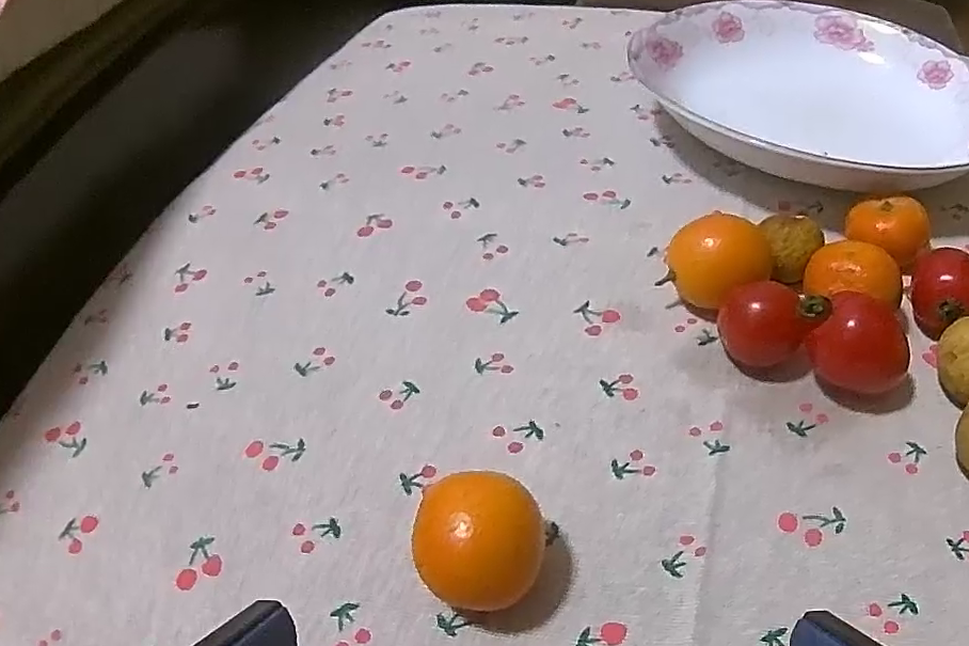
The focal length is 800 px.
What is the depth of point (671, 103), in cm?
29.8
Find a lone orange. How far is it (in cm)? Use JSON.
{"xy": [477, 538], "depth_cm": 18.3}
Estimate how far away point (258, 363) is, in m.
0.259
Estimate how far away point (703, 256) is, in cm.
25.2
